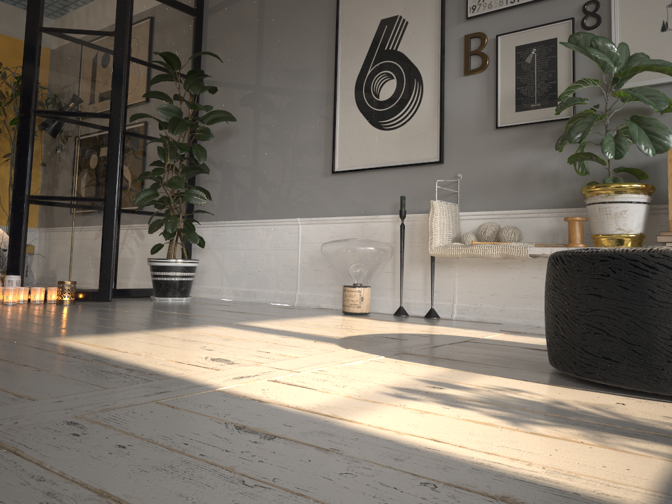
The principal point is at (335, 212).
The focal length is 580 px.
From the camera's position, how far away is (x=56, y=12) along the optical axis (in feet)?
12.5

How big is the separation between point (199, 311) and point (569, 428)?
2.55 m

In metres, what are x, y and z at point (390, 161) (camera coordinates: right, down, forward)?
(0.33, -0.31, 3.59)

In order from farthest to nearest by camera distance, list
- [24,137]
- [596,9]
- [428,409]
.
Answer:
[24,137] > [596,9] > [428,409]

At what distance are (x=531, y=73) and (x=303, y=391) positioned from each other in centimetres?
239

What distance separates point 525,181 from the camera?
308 cm

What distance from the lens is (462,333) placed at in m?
2.53

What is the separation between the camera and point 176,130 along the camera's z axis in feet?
12.5

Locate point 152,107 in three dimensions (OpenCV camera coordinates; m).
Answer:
(-1.42, -0.81, 4.50)

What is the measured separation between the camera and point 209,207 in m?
4.65

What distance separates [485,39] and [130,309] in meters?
2.52

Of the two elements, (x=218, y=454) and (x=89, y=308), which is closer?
(x=218, y=454)

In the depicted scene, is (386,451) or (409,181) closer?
(386,451)

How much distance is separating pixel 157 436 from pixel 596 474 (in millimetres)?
665

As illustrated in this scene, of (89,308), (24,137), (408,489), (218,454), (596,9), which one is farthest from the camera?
(24,137)

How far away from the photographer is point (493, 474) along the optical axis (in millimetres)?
805

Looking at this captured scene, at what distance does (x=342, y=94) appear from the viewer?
12.7 ft

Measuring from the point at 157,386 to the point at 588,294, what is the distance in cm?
104

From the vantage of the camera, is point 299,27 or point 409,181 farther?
point 299,27

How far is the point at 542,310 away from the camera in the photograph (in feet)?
9.71

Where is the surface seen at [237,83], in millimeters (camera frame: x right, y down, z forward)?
(-778, -1019, 4574)

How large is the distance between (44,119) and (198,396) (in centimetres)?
315

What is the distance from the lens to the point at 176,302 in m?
3.90
